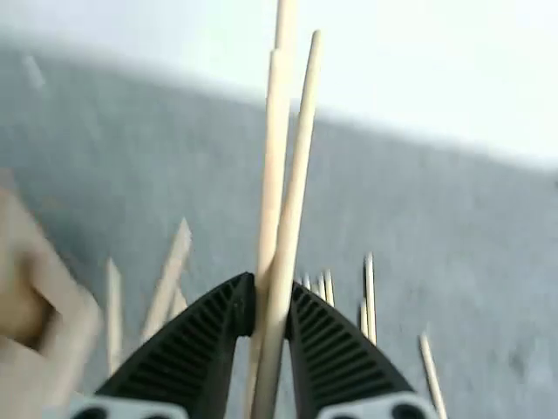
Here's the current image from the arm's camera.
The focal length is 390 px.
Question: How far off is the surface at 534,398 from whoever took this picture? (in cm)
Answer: It's roughly 30.5 centimetres from the lens.

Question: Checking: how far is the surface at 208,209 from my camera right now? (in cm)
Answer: Close to 31.9 centimetres.

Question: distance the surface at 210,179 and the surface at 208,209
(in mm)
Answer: Best guess: 29 millimetres.

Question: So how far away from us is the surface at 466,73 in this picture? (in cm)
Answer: Approximately 35.9 centimetres.

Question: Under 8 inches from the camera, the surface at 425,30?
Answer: No

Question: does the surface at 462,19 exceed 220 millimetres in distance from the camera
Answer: Yes

